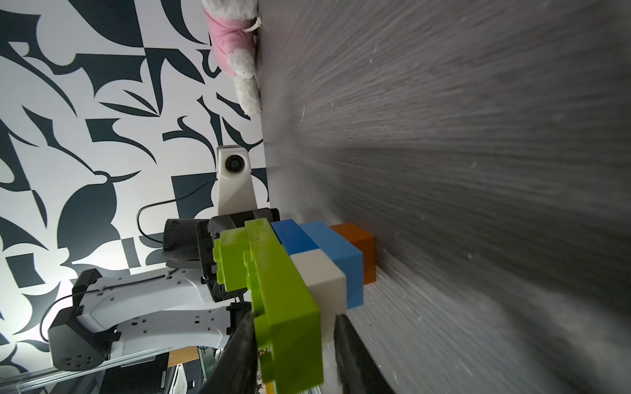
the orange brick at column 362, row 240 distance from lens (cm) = 14.1
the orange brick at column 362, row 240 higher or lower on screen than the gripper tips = higher
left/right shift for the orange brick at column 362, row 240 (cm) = right by 3.0
